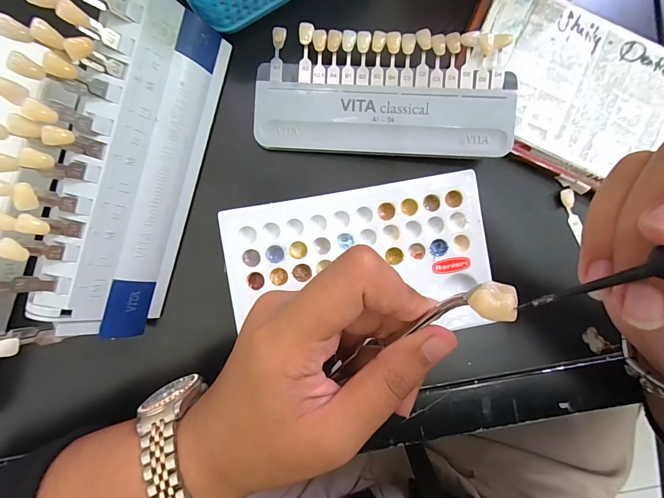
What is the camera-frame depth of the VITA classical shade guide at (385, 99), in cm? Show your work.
Edge pixels: (255, 84), (517, 97)
Physical size across the view: about 14.7 cm
Apparent size = sqrt((517 - 255)^2 + (97 - 84)^2) = 262 px
Focal length: about 350 px
Depth = focal length * physical size / apparent size = 350 * 14.7 / 262 = 19.6 cm
